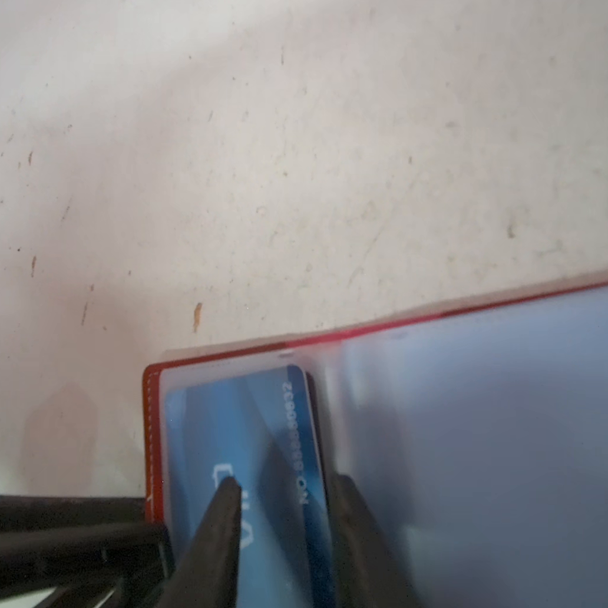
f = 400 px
end effector to the blue VIP card at (238, 423) axial	1.9 centimeters
sideways move to the blue VIP card at (238, 423)	left 1.0 centimeters
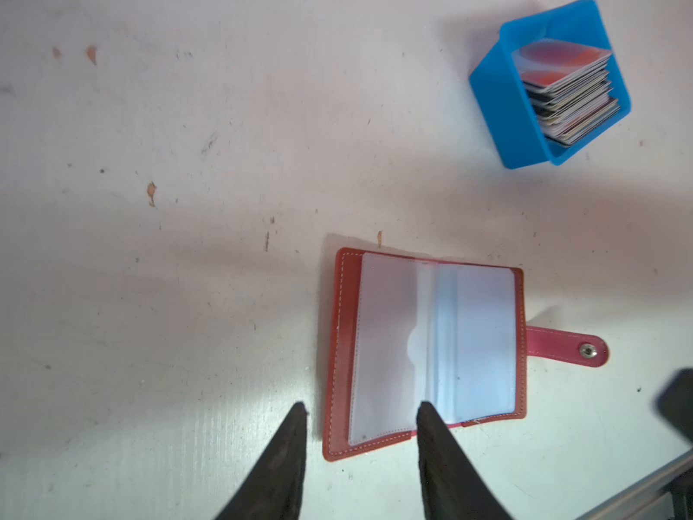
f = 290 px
end effector to the small blue tray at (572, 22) axial	23.4 centimeters
sideways move to the card holder at (430, 333)	right 4.5 centimeters
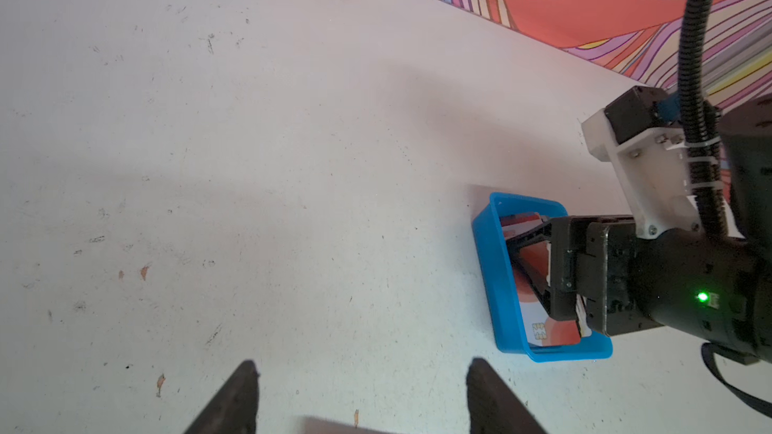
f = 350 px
end effector to the small blue tray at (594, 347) axial	13.5 centimeters
sideways move to the small blue tray	right 18.7 centimeters
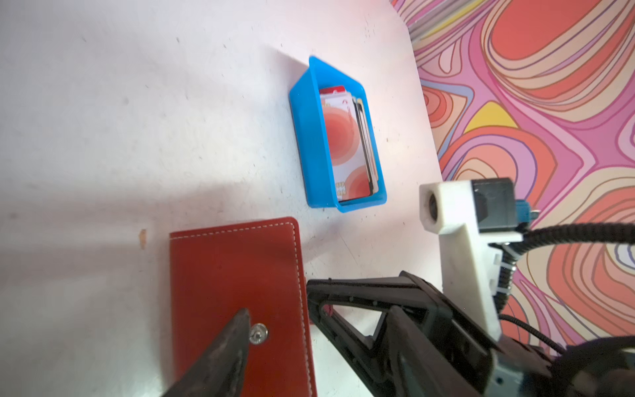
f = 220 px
end effector to the red card holder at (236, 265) axial	2.4 centimeters
sideways move to the blue tray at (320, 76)	right 0.4 centimeters
